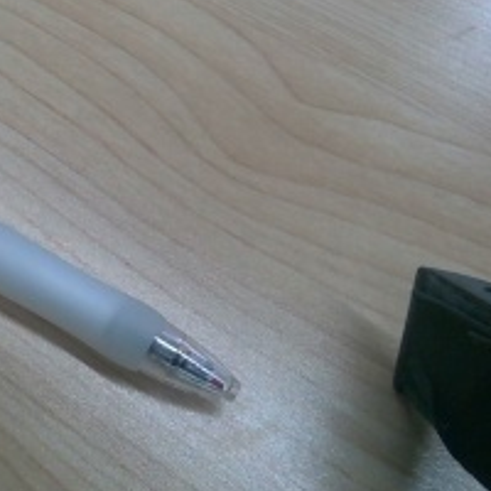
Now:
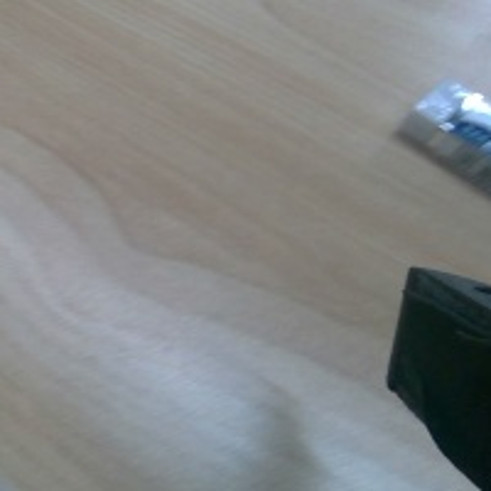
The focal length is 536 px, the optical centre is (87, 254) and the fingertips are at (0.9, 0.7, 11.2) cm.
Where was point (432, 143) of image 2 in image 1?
out of view
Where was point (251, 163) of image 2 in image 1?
[420, 20]
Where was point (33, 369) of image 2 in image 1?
[199, 224]
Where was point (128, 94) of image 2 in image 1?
out of view
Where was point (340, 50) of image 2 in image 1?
out of view
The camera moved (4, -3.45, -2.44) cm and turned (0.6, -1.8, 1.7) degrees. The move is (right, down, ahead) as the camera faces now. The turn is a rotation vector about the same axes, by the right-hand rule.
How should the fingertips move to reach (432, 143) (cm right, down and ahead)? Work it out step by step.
Same point in image 1: out of view, so can't triangulate
Estimated depth ~ 15.6 cm
Right of the camera = (x - centre x) * depth / focal length = (432 - 87) * 15.6 / 536 = 10.0 cm
Down from the camera = (y - centre y) * depth / focal length = (143 - 254) * 15.6 / 536 = -3.2 cm
Offset = (right, down, depth) - fingertips = (10.0, -3.2, 15.6) - (0.9, 0.7, 11.2) = (9.1, -3.9, 4.4) cm
Between the fingers? no
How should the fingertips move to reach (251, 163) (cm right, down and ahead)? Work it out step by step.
Same point in image 1: (420, 20)
Lens distortion: small
Without the rotation = (420, 20) rotated by (-0.6, 1.8, -1.7) degrees = (435, 12)
Disparity in x = 435 - 251 = 184 px
Pixels from centre = 435 - 87 = 348 px
Depth = (focal length * move right - pixels from centre * move ahead) / disparity = (536 * 4 - 348 * (-2.44)) / 184 = (2144 - (-849.12)) / 184 = 2993.12 / 184 = 16.3 cm
Right of the camera = (x - centre x) * depth / focal length = (251 - 87) * 16.3 / 536 = 5.0 cm
Down from the camera = (y - centre y) * depth / focal length = (163 - 254) * 16.3 / 536 = -2.8 cm
Offset = (right, down, depth) - fingertips = (5.0, -2.8, 16.3) - (0.9, 0.7, 11.2) = (4.1, -3.5, 5.1) cm
Between the fingers? no
